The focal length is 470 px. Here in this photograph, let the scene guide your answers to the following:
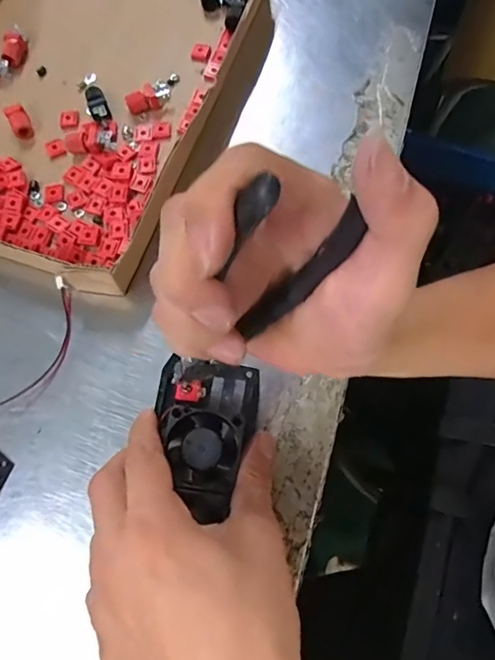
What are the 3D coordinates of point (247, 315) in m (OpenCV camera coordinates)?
(0.000, -0.007, 0.210)

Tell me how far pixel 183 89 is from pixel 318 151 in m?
0.11

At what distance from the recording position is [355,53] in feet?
1.24

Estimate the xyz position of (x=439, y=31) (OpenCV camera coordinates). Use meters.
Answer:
(0.548, -0.854, 1.353)

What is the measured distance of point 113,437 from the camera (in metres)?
0.29

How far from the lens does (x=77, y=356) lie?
0.30m

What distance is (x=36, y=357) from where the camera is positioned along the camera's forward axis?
1.016ft

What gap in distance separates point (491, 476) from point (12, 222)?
0.47m

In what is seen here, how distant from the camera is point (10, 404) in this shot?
29.8 centimetres

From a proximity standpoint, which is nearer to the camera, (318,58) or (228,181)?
(228,181)

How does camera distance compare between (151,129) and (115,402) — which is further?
(151,129)

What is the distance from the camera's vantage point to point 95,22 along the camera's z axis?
38.9 centimetres

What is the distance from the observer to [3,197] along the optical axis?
1.094ft

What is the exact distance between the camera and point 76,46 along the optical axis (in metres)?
0.38

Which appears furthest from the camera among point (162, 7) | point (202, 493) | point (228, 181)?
point (162, 7)

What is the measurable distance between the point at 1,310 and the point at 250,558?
24.0cm

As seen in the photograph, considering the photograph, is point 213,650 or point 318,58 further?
point 318,58

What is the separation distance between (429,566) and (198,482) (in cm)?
33.4

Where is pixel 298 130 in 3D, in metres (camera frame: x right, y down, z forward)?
(0.038, -0.150, 0.358)

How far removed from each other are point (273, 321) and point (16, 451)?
0.615 ft

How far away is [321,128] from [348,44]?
0.08m

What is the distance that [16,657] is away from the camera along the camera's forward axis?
0.27 meters

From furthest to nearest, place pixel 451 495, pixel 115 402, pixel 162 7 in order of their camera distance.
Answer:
pixel 451 495
pixel 162 7
pixel 115 402
